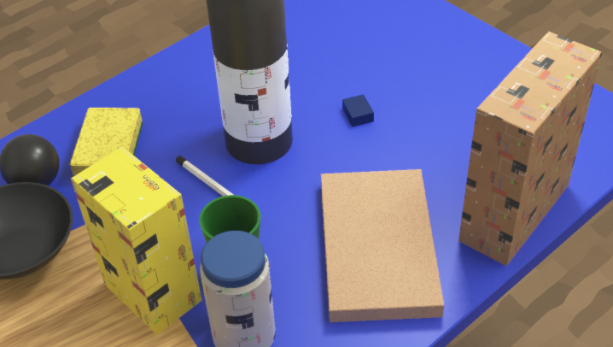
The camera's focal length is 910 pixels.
- Give the depth of the block at x=358, y=110 relative to the camera. Give it in centimetres. Digits only.
= 119.7
- By what amount is the sponge at x=106, y=135 deeper than the box at x=139, y=238 (centimetres)? Digits only.
= 28.9
- From the ball at x=29, y=160, how far is the sponge at x=106, y=135 (centimetres)? Digits only.
= 11.2
- How far does the camera sit from the ball at x=29, y=160 (centimetres)? Digits only.
= 108.7
- Estimate depth: the point at x=14, y=206. Give it in centimetres. Digits only.
= 109.5
- Is the distance from the camera to the point at x=607, y=271 greater than the distance to the point at x=528, y=207? True or false?
= True
